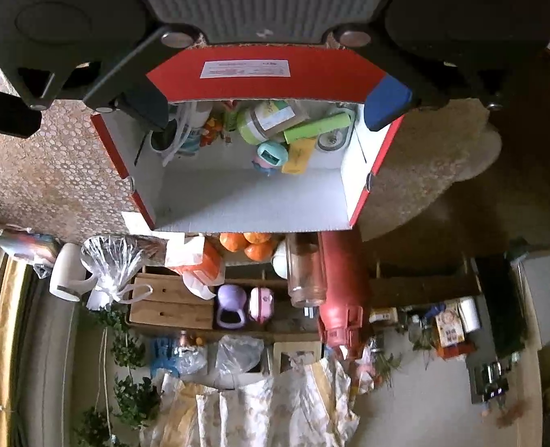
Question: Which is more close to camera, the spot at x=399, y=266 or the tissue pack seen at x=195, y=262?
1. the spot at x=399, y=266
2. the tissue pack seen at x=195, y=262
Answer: 2.

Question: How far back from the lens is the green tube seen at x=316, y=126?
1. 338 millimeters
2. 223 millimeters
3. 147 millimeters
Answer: 1.

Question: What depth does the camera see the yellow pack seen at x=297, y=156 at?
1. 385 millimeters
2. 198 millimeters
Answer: 1.

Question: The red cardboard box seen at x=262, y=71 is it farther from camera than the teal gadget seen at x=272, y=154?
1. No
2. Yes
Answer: 1.

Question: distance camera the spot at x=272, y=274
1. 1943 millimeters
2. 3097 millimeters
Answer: 1.

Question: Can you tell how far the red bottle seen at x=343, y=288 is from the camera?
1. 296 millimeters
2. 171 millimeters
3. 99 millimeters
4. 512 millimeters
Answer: 4.

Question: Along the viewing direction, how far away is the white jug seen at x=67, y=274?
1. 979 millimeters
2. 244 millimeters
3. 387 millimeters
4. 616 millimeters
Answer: 4.

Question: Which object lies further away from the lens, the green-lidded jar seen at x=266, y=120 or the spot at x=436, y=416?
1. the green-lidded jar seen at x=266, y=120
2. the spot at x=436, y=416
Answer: 2.

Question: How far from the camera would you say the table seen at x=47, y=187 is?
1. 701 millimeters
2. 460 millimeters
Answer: 2.

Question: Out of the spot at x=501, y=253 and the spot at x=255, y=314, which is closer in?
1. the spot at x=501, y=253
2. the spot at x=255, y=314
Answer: 2.

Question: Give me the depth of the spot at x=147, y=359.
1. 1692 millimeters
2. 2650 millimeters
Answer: 1.

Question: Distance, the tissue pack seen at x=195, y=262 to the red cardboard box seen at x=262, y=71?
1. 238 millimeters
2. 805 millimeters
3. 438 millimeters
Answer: 3.

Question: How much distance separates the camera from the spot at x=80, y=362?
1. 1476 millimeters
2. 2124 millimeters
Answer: 1.

